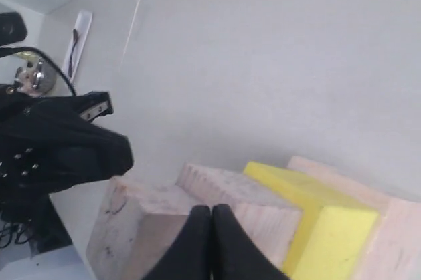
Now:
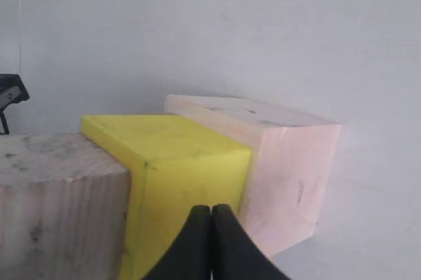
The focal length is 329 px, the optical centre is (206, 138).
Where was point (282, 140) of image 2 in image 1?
[400, 211]
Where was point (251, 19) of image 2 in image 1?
[356, 102]
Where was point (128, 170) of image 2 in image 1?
[301, 209]
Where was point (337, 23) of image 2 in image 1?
out of view
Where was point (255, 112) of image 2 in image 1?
[366, 182]
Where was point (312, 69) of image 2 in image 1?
[413, 155]
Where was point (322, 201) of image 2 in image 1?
[410, 272]
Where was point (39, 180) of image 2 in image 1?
[259, 202]
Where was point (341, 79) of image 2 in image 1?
out of view
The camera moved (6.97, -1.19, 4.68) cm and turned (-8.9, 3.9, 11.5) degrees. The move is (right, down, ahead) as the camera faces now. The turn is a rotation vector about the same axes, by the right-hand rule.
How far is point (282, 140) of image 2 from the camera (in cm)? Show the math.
In image 1: (400, 211)
Lens distortion: small
With the camera's turn undone = (400, 211) rotated by (8.9, -3.9, -11.5) degrees = (374, 122)
Disparity in x = 374 − 282 = 92 px
Pixels from centre = 374 − 206 = 168 px
Depth = (focal length × move right − pixels from centre × move ahead) / disparity = (329 × 6.97 − 168 × 4.68) / 92 = (2293.13 − 786.24) / 92 = 1506.89 / 92 = 16.4 cm
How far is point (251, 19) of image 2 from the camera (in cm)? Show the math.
In image 1: (356, 102)
Lens distortion: small
With the camera's turn undone = (356, 102) rotated by (8.9, -3.9, -11.5) degrees = (319, 23)
Disparity in x = 319 − 251 = 68 px
Pixels from centre = 319 − 206 = 113 px
Depth = (focal length × move right − pixels from centre × move ahead) / disparity = (329 × 6.97 − 113 × 4.68) / 68 = (2293.13 − 528.84) / 68 = 1764.29 / 68 = 25.9 cm
